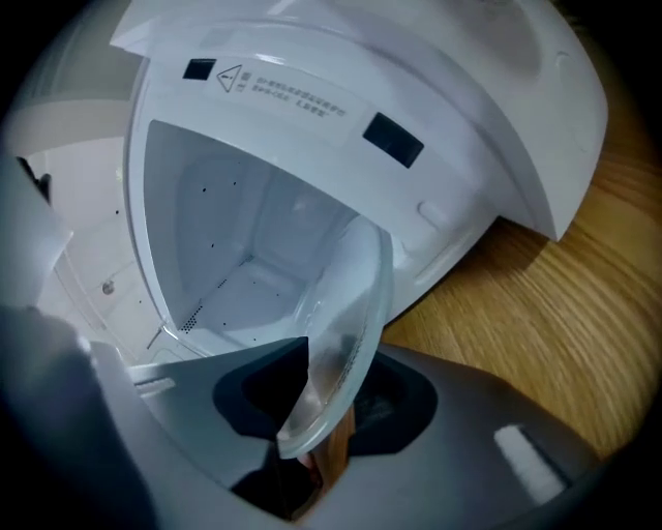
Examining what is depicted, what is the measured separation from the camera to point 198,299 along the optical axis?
22.2cm

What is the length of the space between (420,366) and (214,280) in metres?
0.340

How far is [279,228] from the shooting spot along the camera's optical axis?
350mm

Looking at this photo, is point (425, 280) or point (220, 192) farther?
point (220, 192)

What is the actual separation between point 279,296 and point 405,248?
1.146 ft

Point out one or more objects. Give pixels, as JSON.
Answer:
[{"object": "plate", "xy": [348, 312]}]

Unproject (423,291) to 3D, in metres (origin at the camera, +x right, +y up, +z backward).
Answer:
(0.053, -0.016, -0.081)

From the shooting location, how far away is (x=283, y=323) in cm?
30.5

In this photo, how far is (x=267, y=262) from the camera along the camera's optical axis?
39.5 cm

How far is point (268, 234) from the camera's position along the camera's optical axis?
1.182 feet

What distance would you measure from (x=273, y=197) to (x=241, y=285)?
0.683ft

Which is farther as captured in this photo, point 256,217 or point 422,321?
point 256,217

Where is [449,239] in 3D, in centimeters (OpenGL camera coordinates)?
(5.6, 1.1, -6.4)

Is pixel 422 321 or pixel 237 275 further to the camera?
pixel 237 275

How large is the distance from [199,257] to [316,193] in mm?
240

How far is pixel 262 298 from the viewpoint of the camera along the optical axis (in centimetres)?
33.9

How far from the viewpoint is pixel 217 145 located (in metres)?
0.117

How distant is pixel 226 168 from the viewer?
0.163 m
